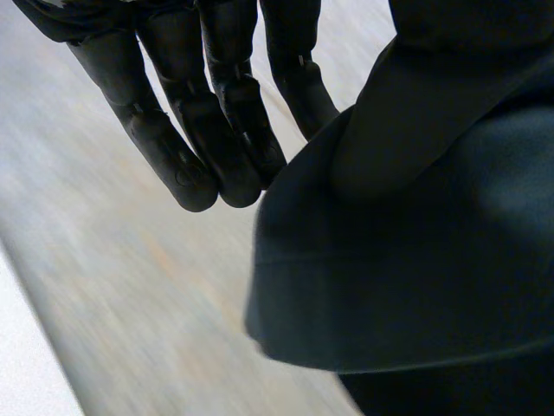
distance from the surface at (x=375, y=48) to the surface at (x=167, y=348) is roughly 25 inches
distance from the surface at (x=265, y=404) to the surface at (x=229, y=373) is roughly 3 inches
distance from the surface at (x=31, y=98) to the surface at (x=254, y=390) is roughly 28 inches
